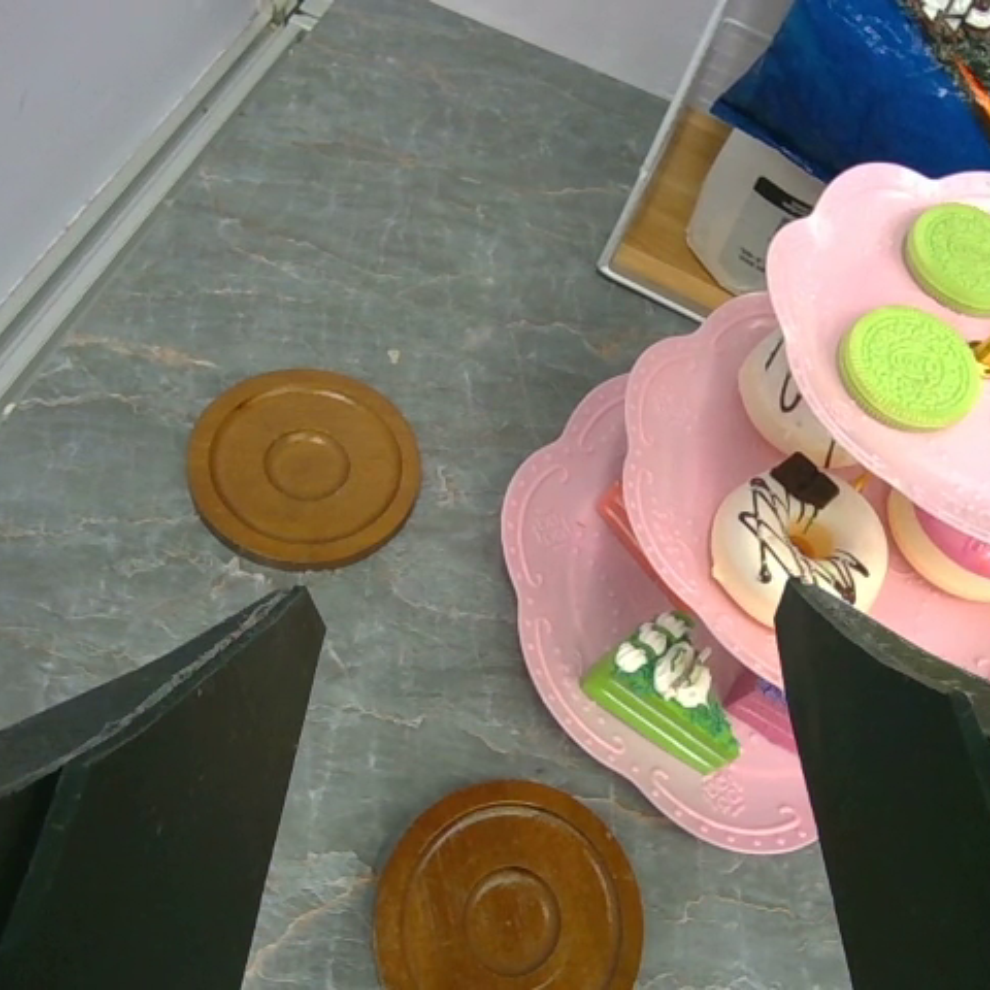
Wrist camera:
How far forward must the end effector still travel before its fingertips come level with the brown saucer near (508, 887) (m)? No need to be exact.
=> about 0.03 metres
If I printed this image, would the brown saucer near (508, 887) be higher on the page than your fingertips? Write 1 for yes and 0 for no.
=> 0
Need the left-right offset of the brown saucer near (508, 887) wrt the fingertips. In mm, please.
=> left by 18 millimetres
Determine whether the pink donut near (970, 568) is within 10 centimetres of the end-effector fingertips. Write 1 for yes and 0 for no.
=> 0
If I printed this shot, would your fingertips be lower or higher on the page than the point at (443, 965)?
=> higher
